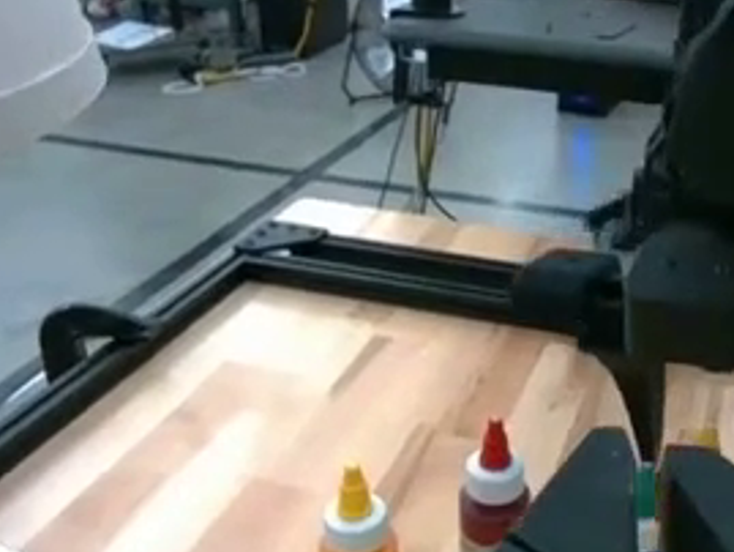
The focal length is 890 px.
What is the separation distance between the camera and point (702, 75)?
26.4 centimetres

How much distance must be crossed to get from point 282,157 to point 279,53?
1.412 metres

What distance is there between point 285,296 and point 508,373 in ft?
0.709

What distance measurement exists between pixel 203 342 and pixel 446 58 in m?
0.481

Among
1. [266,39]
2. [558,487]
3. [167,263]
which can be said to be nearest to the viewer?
[558,487]

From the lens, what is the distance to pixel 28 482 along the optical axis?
0.581m

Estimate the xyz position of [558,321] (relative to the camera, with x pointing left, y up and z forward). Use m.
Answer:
(-0.086, -0.020, 0.395)

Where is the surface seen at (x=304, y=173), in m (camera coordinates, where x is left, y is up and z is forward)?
(0.212, 0.374, 3.420)

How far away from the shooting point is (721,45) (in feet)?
0.852

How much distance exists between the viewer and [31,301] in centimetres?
264.8

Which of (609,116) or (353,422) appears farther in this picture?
(609,116)

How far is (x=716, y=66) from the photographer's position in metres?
0.262

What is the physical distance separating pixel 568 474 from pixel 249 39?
4.972 m

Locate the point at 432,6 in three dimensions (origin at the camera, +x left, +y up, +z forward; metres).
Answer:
(-0.078, 0.309, 1.042)

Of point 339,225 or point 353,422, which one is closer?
point 353,422

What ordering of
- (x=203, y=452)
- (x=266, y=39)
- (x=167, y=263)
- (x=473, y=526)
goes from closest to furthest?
(x=473, y=526), (x=203, y=452), (x=167, y=263), (x=266, y=39)

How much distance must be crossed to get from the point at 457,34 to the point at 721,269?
76.0 cm

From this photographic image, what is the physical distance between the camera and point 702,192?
0.279 metres

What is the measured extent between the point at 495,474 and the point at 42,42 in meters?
0.249

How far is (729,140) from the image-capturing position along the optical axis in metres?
0.268

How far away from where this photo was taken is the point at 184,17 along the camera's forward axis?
5028 millimetres

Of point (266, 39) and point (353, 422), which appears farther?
point (266, 39)

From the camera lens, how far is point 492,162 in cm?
332.8
